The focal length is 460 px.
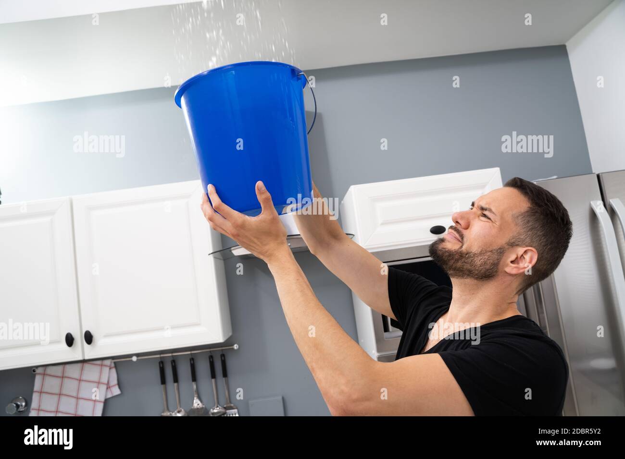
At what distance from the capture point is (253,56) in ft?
7.36

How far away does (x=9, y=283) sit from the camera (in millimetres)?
2061

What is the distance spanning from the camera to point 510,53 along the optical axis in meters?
2.64

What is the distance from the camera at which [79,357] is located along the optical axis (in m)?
2.02

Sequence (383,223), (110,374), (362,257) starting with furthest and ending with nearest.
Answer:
(110,374) → (383,223) → (362,257)

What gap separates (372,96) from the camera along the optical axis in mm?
2596

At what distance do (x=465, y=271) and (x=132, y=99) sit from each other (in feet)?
7.15

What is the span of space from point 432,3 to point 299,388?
1964 mm

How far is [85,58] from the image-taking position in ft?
6.97

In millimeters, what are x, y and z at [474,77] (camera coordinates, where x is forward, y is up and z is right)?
(2627, 873, 929)

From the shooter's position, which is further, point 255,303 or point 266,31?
point 255,303

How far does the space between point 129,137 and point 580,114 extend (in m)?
2.56

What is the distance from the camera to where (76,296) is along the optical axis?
2059mm

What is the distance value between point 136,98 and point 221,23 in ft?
2.91

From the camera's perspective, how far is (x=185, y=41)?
2041mm

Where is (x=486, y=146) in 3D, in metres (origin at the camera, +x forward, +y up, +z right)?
(2.59, 0.47, 0.99)

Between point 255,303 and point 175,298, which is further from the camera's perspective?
point 255,303

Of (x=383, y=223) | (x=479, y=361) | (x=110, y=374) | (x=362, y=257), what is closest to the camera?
(x=479, y=361)

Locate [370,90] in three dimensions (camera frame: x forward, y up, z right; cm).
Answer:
(259, 79, 33)

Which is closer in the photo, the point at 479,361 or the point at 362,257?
the point at 479,361

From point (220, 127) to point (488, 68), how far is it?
2.26m

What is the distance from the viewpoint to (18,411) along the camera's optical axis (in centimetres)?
233

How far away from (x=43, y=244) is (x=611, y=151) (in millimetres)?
2848
